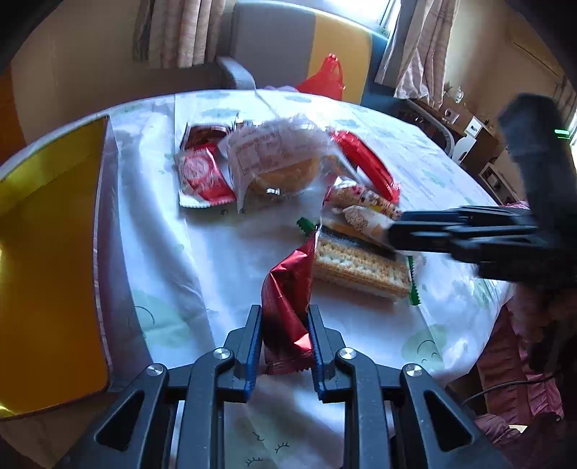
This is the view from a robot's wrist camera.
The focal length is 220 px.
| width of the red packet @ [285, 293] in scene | 0.023 metres |
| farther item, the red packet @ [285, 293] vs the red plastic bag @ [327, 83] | the red plastic bag |
